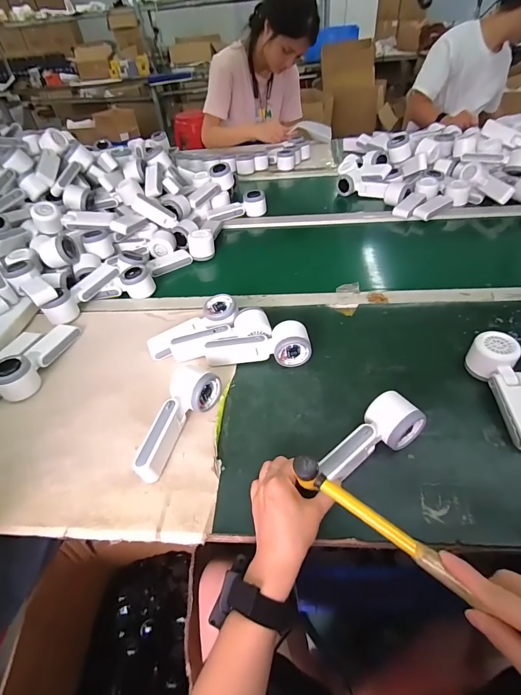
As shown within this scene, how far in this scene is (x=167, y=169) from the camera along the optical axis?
0.952 m

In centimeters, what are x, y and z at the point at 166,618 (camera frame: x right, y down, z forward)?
(-22.0, 63.6, 82.8)

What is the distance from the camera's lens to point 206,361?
578 millimetres

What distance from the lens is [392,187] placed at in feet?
3.045

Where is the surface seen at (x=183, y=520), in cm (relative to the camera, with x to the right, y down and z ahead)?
(-9.0, 20.2, 41.1)

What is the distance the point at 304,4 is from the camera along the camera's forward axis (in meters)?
1.160

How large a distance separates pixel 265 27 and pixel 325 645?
188.3 cm

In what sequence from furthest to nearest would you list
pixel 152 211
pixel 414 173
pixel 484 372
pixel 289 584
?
pixel 414 173 → pixel 152 211 → pixel 484 372 → pixel 289 584

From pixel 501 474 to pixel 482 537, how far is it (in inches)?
3.32

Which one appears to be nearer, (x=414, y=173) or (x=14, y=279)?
(x=14, y=279)

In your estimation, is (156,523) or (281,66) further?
(281,66)

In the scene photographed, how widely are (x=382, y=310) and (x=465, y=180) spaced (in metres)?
0.527

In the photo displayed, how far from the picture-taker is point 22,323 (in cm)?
67.7

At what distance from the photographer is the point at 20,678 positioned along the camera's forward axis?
55.1 cm

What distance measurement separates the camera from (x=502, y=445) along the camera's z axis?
0.446m

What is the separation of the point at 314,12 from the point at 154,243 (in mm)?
1047

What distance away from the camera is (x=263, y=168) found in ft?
4.034

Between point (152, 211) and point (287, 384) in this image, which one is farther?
point (152, 211)

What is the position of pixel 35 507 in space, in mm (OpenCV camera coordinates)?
(-280, 199, 439)

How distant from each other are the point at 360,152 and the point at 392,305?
0.744 metres

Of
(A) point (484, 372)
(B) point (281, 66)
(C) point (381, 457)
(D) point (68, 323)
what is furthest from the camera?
(B) point (281, 66)

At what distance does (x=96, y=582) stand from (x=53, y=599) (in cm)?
18.6

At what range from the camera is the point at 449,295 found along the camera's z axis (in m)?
0.657
